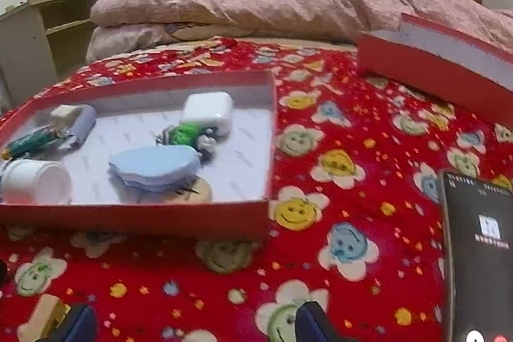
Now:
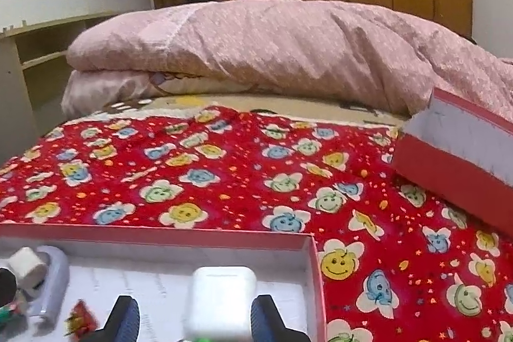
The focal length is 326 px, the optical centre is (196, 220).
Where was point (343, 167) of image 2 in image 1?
[320, 69]
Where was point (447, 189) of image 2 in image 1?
[403, 74]
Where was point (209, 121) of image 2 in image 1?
[212, 47]
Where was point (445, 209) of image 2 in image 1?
[402, 87]
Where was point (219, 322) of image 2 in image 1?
[203, 115]
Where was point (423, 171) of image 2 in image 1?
[382, 62]
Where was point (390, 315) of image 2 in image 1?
[339, 124]
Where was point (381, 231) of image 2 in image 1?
[340, 91]
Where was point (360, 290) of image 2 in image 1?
[315, 111]
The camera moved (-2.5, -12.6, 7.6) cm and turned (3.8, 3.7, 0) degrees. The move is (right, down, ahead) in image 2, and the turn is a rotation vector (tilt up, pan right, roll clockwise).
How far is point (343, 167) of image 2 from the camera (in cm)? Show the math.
Same point in image 1: (320, 69)
Lens distortion: too large to triangulate
Depth by eye: about 35.7 cm
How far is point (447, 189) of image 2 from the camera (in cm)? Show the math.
Same point in image 1: (403, 74)
Lens distortion: too large to triangulate
Depth by eye: about 26.1 cm
